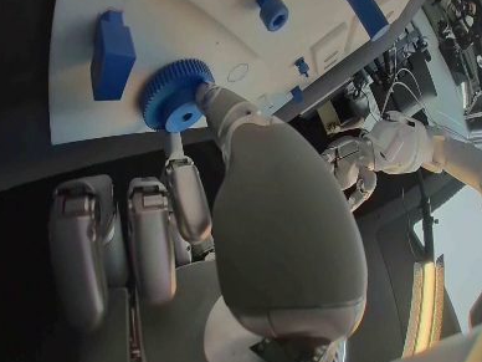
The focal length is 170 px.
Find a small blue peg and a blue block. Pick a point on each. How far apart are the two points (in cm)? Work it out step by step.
Small blue peg: pixel (270, 10), depth ≈ 6.5 cm
Blue block: pixel (113, 56), depth ≈ 4.8 cm
Difference in the image plane ≈ 6.7 cm
Depth difference = 6.5 - 4.8 = 1.7 cm
Total distance = sqrt(difference in the image plane^2 + depth difference^2) = sqrt(6.7^2 + 1.7^2) = 6.9 cm
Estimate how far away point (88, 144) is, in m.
0.131
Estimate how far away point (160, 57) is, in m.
0.093
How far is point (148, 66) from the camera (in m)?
0.093
